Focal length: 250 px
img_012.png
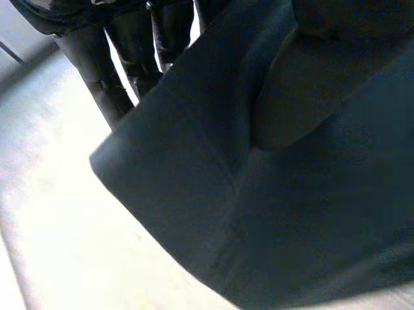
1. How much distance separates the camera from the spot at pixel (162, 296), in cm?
51.6 centimeters
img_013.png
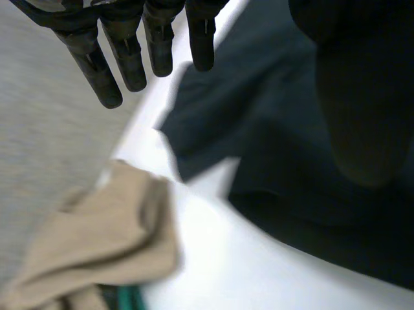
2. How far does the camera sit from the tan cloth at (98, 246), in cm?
29.7 centimeters
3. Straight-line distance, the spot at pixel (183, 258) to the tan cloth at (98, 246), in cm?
10.1 centimeters
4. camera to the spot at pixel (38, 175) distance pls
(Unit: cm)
62.8 centimeters
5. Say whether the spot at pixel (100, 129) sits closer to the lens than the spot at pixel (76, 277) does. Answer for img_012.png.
Nope
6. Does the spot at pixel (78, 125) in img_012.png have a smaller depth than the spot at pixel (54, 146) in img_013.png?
Nope
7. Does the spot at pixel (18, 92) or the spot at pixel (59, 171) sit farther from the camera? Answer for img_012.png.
The spot at pixel (18, 92)
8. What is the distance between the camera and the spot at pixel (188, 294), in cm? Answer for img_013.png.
26.9 centimeters
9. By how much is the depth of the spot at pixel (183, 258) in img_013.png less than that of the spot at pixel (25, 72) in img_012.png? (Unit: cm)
96.8 centimeters
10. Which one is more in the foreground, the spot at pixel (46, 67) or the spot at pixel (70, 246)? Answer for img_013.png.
The spot at pixel (70, 246)
